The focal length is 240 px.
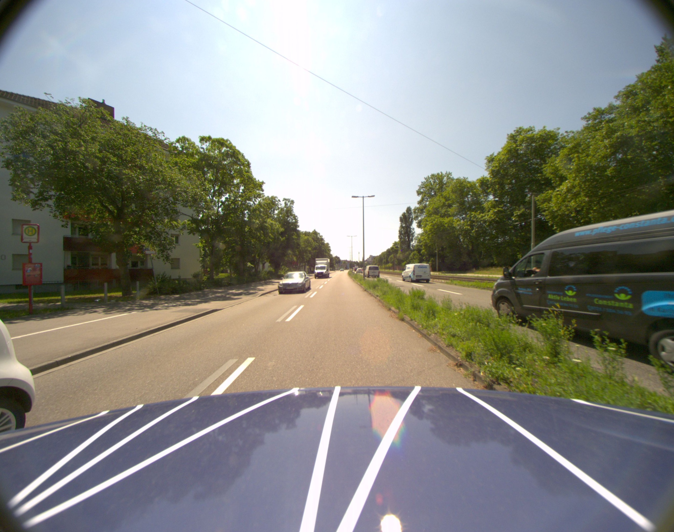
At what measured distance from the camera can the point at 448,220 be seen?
45.5m

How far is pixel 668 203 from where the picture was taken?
1997cm

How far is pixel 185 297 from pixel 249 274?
14511mm

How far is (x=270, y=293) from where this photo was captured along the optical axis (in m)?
16.6

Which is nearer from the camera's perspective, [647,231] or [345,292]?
[647,231]

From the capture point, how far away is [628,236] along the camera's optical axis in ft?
12.5

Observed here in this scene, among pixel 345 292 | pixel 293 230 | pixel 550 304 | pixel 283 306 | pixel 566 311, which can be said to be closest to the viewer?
pixel 566 311

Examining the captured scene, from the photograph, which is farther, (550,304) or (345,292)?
(345,292)

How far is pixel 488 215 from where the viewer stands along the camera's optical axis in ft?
132

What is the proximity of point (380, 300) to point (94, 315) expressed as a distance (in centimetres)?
1083

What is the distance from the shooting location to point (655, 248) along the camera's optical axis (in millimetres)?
3490

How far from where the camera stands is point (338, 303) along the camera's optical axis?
11357 millimetres

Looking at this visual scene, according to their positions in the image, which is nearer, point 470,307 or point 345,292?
point 470,307

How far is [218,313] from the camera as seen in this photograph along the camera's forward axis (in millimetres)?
9465

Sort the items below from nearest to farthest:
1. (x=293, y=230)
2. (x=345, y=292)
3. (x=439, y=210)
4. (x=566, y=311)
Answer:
(x=566, y=311)
(x=345, y=292)
(x=293, y=230)
(x=439, y=210)

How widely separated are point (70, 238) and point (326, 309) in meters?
24.4

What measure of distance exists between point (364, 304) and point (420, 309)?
3.91m

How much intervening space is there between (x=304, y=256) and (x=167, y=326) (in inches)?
1718

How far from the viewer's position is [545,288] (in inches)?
204

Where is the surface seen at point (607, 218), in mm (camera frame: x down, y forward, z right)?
(-4729, 22453, 25551)

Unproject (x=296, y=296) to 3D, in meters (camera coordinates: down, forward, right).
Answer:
(1.72, 14.57, -2.60)

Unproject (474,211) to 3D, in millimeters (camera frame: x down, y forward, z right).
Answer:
(-10570, 44099, 25388)

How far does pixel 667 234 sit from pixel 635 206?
28.3 meters
